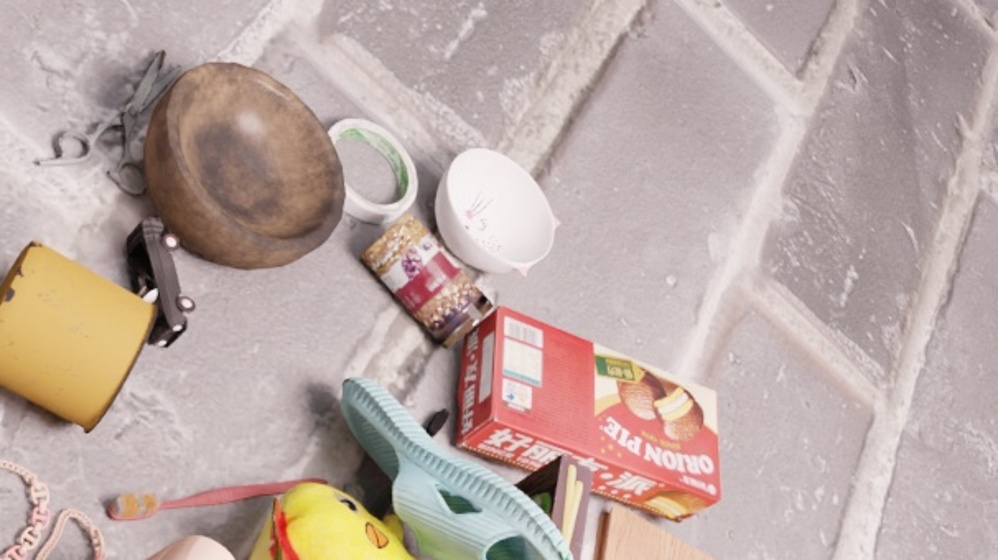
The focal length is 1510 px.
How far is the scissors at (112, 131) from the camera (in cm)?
116.1
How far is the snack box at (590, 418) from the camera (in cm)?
128.3
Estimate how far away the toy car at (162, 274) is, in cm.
110.4
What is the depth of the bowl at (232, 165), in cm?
116.2
